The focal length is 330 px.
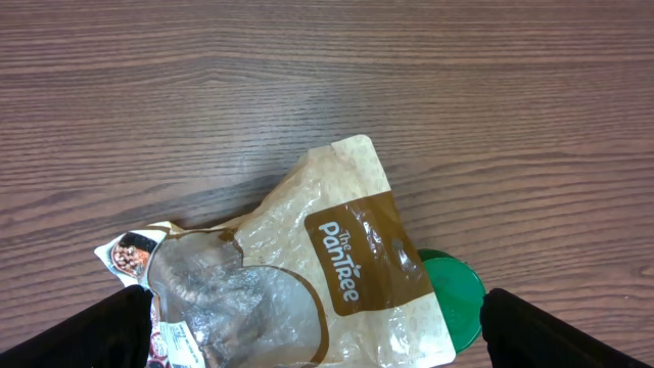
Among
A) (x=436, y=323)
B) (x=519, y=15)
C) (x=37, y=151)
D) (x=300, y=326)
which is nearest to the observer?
(x=436, y=323)

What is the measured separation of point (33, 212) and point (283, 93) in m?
0.216

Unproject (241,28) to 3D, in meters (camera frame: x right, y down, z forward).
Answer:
(-0.068, -0.127, 0.272)

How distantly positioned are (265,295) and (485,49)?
281 mm

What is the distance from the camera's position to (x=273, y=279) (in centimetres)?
22.5

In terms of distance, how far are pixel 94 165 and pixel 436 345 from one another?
0.280 m

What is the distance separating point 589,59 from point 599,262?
0.631 ft

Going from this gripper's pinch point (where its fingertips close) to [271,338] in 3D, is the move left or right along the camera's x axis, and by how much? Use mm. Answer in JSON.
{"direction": "left", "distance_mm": 36}

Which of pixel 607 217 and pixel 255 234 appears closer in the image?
pixel 255 234

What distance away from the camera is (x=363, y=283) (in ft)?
0.679

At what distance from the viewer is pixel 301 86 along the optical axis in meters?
0.278

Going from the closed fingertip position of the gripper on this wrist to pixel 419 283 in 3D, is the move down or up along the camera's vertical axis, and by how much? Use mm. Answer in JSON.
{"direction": "down", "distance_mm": 27}

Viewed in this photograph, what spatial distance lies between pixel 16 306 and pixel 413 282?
29.8 centimetres

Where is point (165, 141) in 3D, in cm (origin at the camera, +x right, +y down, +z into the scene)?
(-12.8, -3.3, 26.6)

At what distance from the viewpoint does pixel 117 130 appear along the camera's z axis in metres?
0.262

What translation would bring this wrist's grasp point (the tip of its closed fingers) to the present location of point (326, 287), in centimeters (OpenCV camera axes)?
(0.2, 3.4, 12.1)

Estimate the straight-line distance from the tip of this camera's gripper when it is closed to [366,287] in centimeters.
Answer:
11.9

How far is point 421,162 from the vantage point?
29.1 cm

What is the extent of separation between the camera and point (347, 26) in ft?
0.927

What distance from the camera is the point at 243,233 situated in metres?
0.213

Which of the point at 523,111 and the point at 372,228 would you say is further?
the point at 523,111

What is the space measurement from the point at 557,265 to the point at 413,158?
17.3 cm

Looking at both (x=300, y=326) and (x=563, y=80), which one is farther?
(x=563, y=80)

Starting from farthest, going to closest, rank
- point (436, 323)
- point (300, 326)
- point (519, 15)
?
point (519, 15), point (300, 326), point (436, 323)

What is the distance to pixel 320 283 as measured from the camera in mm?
218

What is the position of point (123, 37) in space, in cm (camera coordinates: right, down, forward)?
(-16.0, -11.6, 26.1)

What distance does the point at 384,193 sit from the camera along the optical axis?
0.700 ft
